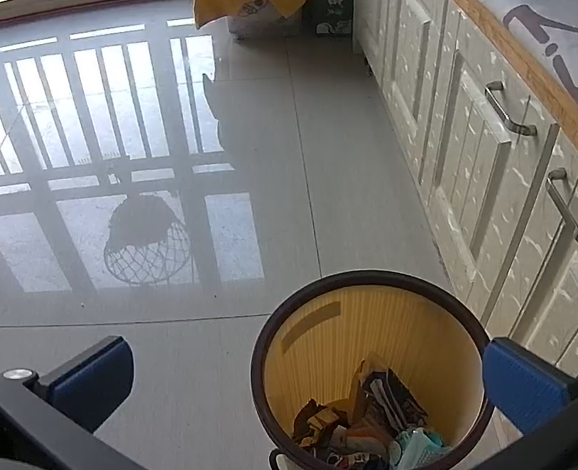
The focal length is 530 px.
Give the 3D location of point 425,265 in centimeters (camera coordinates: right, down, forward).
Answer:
(24.5, 5.6, 93.1)

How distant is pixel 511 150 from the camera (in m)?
0.58

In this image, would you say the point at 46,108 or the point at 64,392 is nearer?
the point at 64,392

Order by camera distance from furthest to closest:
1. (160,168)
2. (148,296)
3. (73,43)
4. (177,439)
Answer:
(73,43)
(160,168)
(148,296)
(177,439)

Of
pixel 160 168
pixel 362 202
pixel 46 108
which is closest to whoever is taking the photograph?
pixel 362 202

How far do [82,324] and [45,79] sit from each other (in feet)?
3.27

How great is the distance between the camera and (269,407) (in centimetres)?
48.5

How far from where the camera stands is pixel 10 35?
182.5 cm

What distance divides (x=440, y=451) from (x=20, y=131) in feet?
4.25

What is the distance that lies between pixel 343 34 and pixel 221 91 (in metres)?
0.46

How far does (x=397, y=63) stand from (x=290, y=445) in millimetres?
845

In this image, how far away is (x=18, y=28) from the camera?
6.160ft

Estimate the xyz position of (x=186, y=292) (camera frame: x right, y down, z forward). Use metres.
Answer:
(-0.180, 0.101, 0.919)

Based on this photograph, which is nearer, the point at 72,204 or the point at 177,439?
the point at 177,439

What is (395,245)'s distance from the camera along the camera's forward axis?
0.97 m

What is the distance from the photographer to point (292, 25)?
1.55 metres

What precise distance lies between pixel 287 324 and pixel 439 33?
1.681ft

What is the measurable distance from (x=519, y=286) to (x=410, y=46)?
21.94 inches

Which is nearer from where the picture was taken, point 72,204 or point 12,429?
point 12,429

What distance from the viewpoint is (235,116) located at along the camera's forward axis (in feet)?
4.25

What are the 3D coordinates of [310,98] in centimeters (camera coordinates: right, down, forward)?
(5.5, -35.1, 133.8)

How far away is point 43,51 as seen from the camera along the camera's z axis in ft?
5.47

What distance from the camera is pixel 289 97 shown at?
1.35 meters
